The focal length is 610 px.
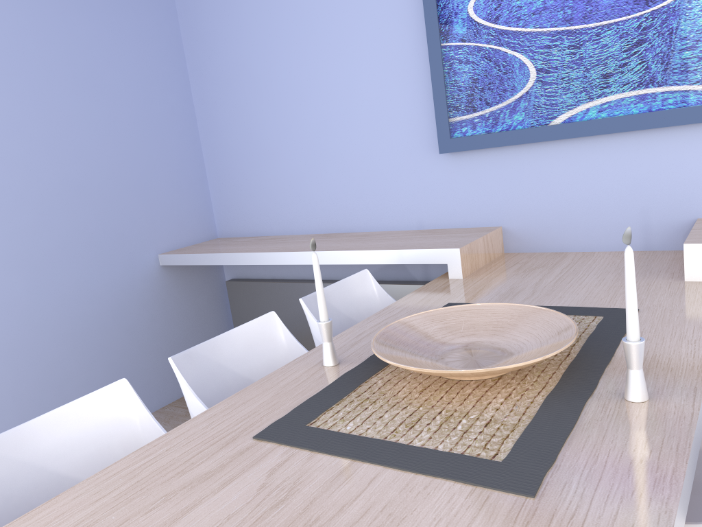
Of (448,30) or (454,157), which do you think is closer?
(448,30)

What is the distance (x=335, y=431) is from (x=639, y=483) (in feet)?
1.87

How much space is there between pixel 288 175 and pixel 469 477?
253cm

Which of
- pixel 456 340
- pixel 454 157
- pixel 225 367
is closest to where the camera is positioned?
pixel 456 340

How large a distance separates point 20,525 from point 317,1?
2.62 metres

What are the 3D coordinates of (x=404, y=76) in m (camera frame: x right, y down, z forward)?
(0.25, -0.86, 2.81)

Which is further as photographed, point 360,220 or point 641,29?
point 360,220

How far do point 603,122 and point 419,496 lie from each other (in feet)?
6.01

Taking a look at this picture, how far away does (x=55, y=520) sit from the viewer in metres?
1.07

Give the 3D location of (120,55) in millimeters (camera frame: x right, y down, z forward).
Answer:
(-1216, -1093, 3205)

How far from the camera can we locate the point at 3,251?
2.71 meters

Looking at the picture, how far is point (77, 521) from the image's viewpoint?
1051 mm

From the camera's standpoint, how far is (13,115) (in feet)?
9.03

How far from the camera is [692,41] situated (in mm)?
2107

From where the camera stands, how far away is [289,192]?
3358 mm

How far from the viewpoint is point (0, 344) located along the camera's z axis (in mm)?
2701

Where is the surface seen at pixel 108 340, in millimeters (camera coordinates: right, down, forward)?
(-1252, 398, 3140)

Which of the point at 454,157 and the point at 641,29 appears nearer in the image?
the point at 641,29

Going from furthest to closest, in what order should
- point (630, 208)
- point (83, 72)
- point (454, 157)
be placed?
point (83, 72)
point (454, 157)
point (630, 208)

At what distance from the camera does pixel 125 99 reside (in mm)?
3226

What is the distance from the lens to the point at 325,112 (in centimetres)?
310

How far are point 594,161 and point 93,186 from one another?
2.36 m

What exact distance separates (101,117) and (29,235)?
0.72 metres
